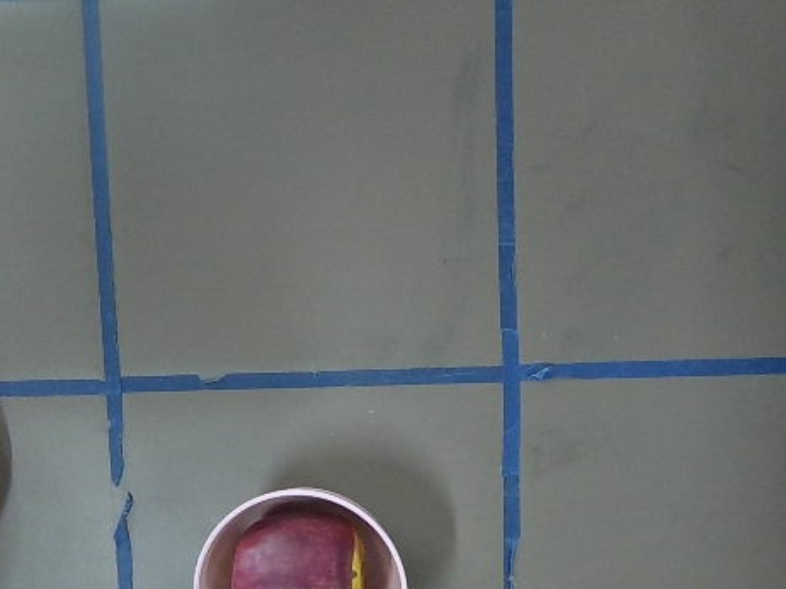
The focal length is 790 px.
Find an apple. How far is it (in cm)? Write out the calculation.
Location: (296, 576)
Edges: (232, 579), (361, 579)
Apparent size = 361 - 232 = 129 px
Physical size ~ 7.2 cm
Depth = focal length * physical size / apparent size = 790 * 7.2 / 129 = 44.1 cm
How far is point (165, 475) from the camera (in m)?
0.493
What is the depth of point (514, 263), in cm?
46.3
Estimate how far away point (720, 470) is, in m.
0.468
